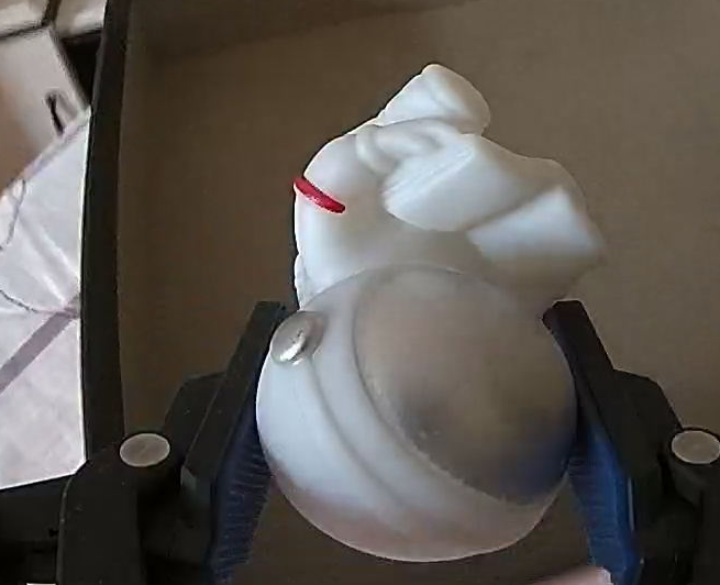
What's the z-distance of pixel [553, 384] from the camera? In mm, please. 93 millimeters
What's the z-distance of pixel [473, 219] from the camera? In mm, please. 103 millimeters
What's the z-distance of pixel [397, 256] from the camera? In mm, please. 103 millimeters
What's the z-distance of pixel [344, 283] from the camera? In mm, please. 99 millimeters
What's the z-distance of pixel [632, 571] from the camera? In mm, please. 68 millimeters
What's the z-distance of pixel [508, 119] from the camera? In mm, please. 237 millimeters
